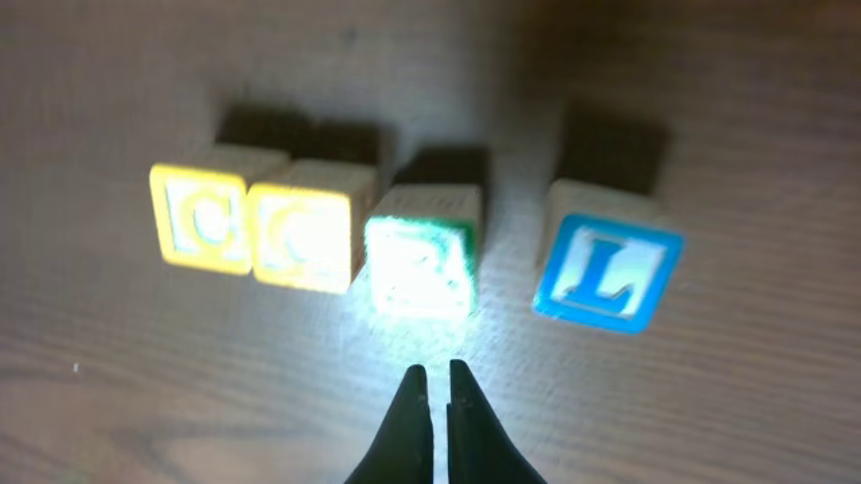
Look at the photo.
Planning a pinch grasp on the fish-picture cube @ (312, 203): how wide is it?
a: 31 millimeters
b: 58 millimeters

a: 31 millimeters

For this image, determine the depth of the fish-picture cube @ (312, 203).
a: 117 millimeters
b: 63 millimeters

a: 117 millimeters

